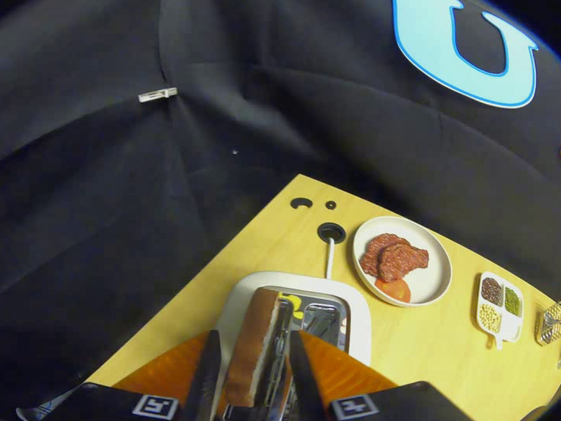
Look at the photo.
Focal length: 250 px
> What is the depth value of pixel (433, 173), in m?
roughly 0.470 meters
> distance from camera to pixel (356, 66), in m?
roughly 0.407 meters
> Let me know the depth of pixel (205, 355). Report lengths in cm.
roughly 9.8 centimeters
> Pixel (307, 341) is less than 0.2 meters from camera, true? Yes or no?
yes
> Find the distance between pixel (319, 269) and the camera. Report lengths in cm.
roughly 40.9 centimeters
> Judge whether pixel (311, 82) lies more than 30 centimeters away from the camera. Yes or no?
yes
